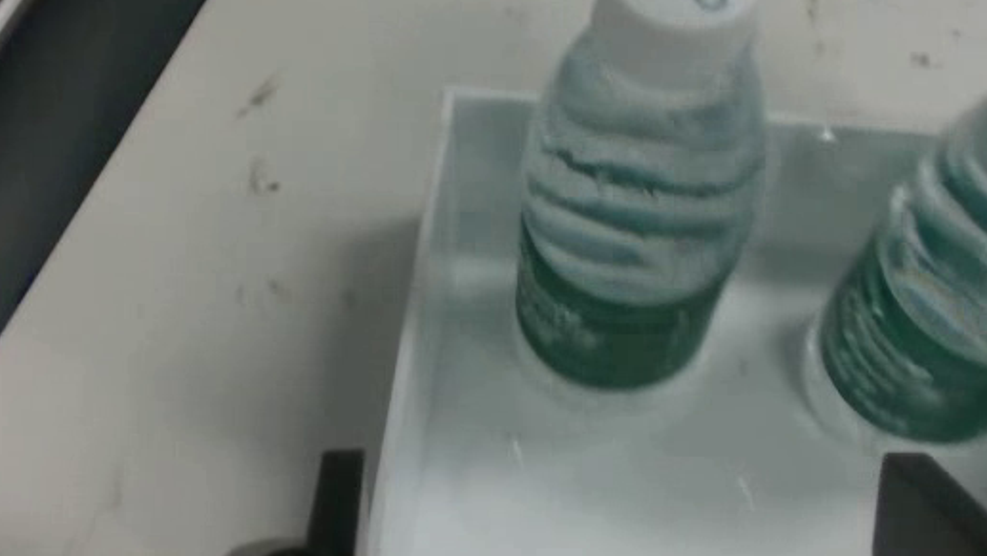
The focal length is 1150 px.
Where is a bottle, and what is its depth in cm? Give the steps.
Location: (644, 159)
Edge pixels: (526, 141), (765, 155)
Size in pixels = √((765 − 526)² + (155 − 141)²) = 239 px
Physical size ≈ 5.9 cm
Depth = focal length × physical size ÷ size in pixels = 1150 × 5.9 ÷ 239 = 28.4 cm
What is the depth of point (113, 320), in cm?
40.6
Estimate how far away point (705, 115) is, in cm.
26.4
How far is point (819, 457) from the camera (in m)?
0.37
